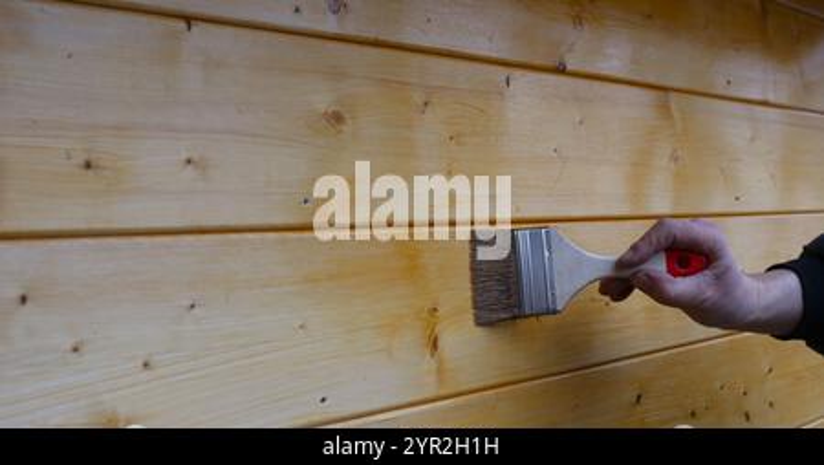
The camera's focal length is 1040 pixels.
Could you tell me the width of the paintbrush? A rough figure will do. Use a full sentence.

Measured across, the paintbrush comes to 7cm.

How long is the paintbrush in reality? A rough figure will do. Use a full sentence.

At full length, the paintbrush measures close to 20cm.

How far do you reckon the metal ferrule located at 535,271 is from the wooden brush handle located at 669,264? A rough figure will do. Use a full sentence.

The actual distance between the metal ferrule located at 535,271 and the wooden brush handle located at 669,264 is close to 12cm.

Length of the metal ferrule? A rough figure will do. Use a full sentence.

The object referred to as the metal ferrule is roughly 7cm long.

Need the brush bristles's length. A rough figure will do. Use a full sentence.

Measured along its longest side, the brush bristles is about 8cm.

